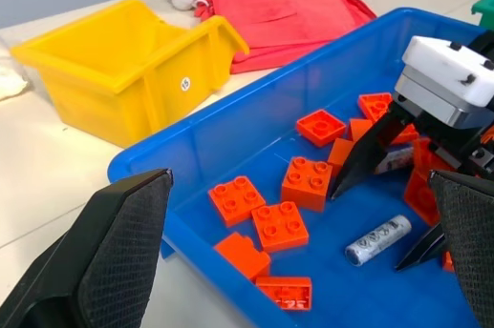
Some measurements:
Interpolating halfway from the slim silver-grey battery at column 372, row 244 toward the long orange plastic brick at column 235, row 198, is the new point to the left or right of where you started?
left
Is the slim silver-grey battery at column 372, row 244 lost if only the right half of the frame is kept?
no
